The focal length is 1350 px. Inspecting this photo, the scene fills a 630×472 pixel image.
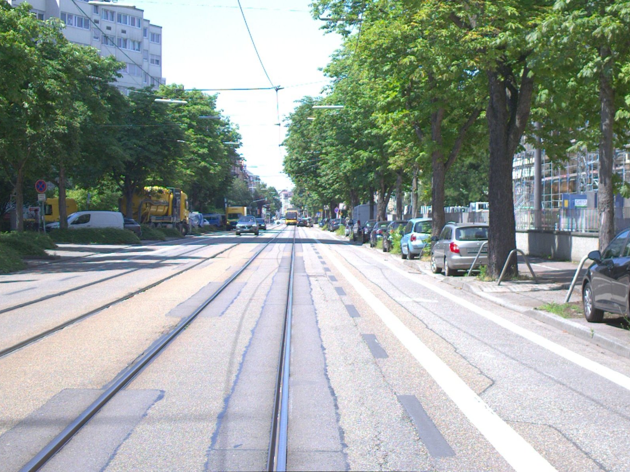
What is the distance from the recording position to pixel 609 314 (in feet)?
63.7

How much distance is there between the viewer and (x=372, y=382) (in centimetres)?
1232

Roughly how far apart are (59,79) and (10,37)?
23.8 feet

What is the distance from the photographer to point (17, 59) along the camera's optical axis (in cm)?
3997

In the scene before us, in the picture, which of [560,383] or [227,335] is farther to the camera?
[227,335]

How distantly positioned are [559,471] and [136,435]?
2912 millimetres

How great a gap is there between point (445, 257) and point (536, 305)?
1499cm

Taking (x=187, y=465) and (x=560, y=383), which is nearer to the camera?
(x=187, y=465)

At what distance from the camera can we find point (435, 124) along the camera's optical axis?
47.2 meters

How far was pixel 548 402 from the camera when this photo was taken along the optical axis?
1127 centimetres

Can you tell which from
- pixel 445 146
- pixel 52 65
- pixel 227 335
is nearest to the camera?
pixel 227 335

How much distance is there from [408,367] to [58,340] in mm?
4801

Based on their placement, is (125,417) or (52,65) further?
(52,65)

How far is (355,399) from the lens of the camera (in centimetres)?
1114

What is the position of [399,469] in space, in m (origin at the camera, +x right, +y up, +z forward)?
(0.51, -1.40, 8.13)

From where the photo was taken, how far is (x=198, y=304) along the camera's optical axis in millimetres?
22770

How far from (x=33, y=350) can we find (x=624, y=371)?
6.44 meters

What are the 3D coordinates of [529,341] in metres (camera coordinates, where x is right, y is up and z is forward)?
(2.75, -1.34, 17.32)

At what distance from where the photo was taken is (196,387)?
1186 cm

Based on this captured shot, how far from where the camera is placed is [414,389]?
11683 mm

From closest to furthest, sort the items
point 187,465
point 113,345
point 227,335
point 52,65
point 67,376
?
1. point 187,465
2. point 67,376
3. point 113,345
4. point 227,335
5. point 52,65

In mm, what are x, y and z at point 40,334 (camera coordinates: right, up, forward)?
(-3475, -1235, 17109)

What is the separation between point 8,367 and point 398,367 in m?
3.84
